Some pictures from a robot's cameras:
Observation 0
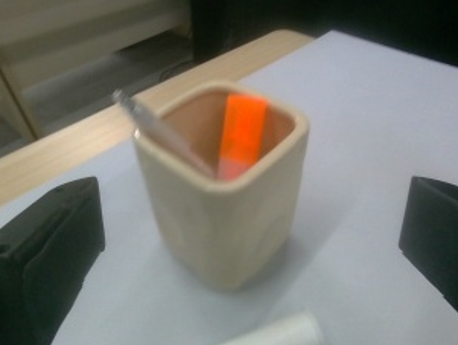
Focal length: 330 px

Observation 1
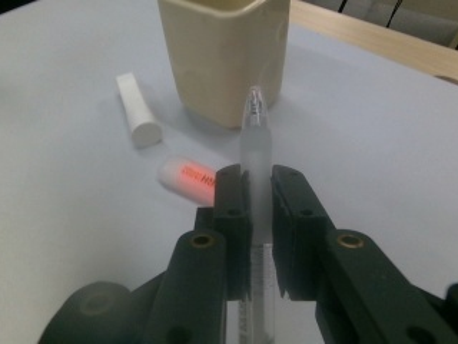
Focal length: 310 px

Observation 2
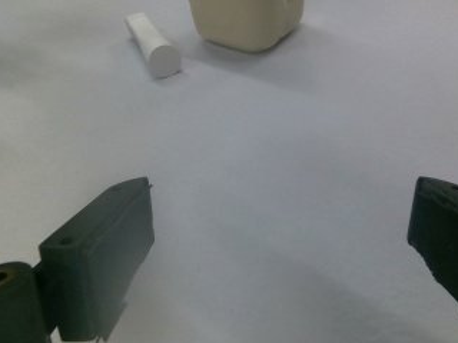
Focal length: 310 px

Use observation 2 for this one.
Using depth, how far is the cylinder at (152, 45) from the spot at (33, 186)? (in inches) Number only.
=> 5.2
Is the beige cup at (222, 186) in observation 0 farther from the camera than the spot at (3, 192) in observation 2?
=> Nope.
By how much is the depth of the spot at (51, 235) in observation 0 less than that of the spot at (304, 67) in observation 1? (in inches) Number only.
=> 10.6
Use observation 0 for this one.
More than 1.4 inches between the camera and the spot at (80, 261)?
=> Yep.
